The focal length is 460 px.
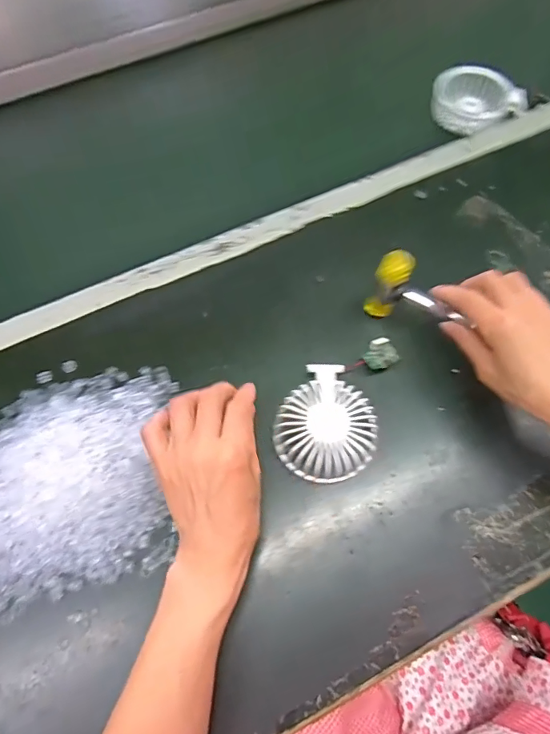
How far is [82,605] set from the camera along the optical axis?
0.351m

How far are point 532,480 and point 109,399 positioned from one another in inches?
14.84

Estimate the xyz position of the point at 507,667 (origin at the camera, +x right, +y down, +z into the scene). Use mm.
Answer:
(209, 269, 376)

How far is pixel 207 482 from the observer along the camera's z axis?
1.008 feet

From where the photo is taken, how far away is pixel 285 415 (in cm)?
38.5

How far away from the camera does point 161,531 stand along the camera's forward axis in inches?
14.46

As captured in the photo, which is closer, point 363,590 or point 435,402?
point 363,590

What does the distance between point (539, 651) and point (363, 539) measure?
21.2 cm

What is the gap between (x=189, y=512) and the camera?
313mm

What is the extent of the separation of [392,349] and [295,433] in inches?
4.97

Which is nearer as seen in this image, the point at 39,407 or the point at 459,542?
the point at 459,542

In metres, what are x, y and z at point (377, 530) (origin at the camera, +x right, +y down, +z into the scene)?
(0.086, 0.135, 0.366)

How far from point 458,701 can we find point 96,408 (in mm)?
393

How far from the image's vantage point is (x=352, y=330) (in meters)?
0.450

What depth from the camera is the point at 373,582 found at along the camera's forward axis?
34.9 centimetres

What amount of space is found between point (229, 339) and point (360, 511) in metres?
0.205

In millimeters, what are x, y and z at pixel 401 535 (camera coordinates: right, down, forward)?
(105, 140, 364)

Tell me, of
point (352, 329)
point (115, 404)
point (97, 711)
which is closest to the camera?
point (97, 711)

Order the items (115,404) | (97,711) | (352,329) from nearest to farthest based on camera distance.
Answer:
(97,711)
(115,404)
(352,329)

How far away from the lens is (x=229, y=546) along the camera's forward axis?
30.3cm

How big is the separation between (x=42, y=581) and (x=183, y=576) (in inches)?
5.08

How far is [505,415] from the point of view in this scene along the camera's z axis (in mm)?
402

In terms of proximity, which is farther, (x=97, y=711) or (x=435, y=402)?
(x=435, y=402)
